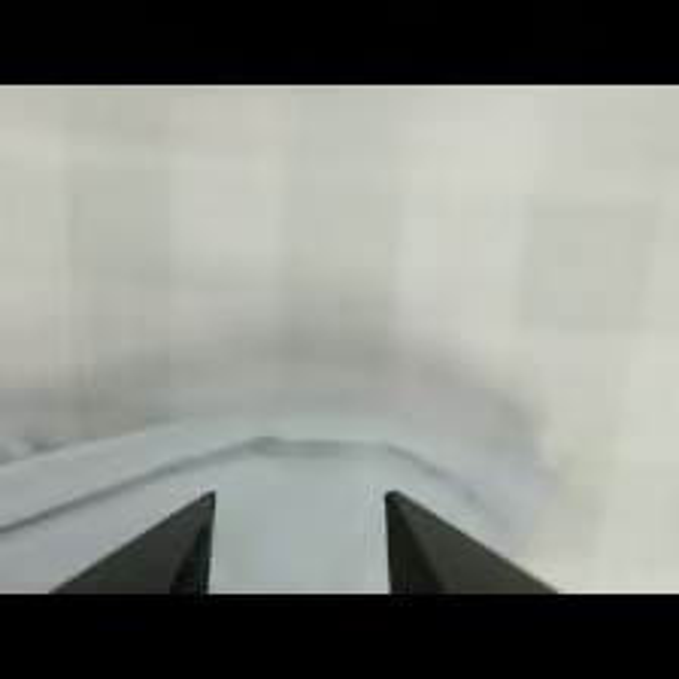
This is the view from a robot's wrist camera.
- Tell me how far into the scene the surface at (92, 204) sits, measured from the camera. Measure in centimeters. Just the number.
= 26.3
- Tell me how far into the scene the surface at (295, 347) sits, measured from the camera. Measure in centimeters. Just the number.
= 26.5
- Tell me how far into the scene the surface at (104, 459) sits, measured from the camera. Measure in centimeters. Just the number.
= 28.8
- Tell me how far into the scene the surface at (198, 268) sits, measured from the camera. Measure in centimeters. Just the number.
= 26.1
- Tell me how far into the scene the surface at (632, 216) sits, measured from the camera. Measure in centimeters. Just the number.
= 23.2
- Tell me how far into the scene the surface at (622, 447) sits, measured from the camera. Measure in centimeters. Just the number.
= 25.4
